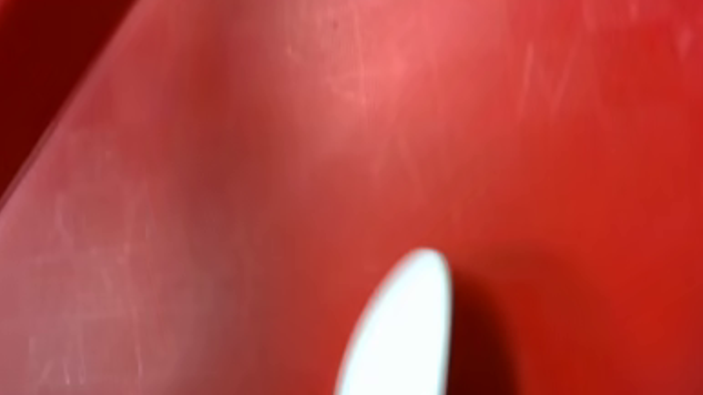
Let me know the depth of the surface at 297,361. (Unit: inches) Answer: 4.1
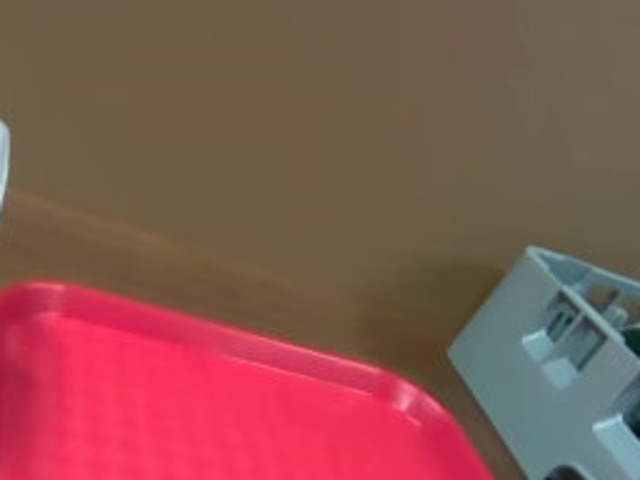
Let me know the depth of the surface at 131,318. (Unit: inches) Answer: 18.6
